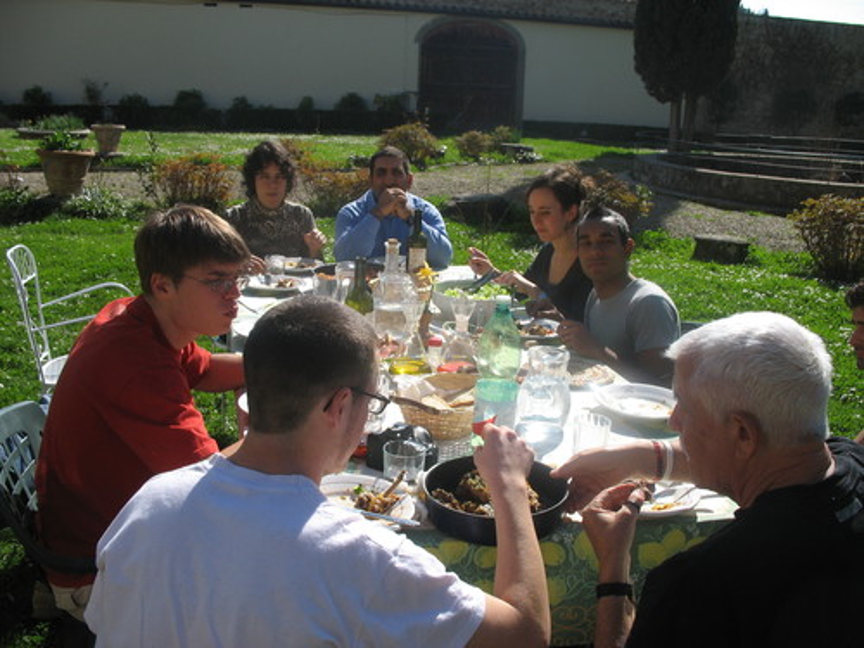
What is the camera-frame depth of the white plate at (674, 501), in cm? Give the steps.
Edges: (641, 506), (702, 496)
True size across the view ≈ 16.2 cm
Apparent size = √((702 − 641)² + (506 − 496)²) = 62 px
Focal length ≈ 760 px
Distance from the camera = focal length × true size ÷ apparent size = 760 × 16.2 ÷ 62 = 198.6 cm
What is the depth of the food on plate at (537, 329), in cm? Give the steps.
Edges: (518, 327), (556, 328)
True size across the view ≈ 17.8 cm
Apparent size = √((556 − 518)² + (328 − 327)²) = 38 px
Distance from the camera = focal length × true size ÷ apparent size = 760 × 17.8 ÷ 38 = 356.0 cm
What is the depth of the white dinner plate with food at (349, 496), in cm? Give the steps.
Edges: (320, 488), (415, 505)
True size across the view ≈ 25.5 cm
Apparent size = √((415 − 320)² + (505 − 488)²) = 97 px
Distance from the camera = focal length × true size ÷ apparent size = 760 × 25.5 ÷ 97 = 199.8 cm
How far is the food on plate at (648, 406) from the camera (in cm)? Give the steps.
Edges: (619, 403), (670, 412)
True size across the view ≈ 18.2 cm
Apparent size = √((670 − 619)² + (412 − 403)²) = 52 px
Distance from the camera = focal length × true size ÷ apparent size = 760 × 18.2 ÷ 52 = 266.0 cm
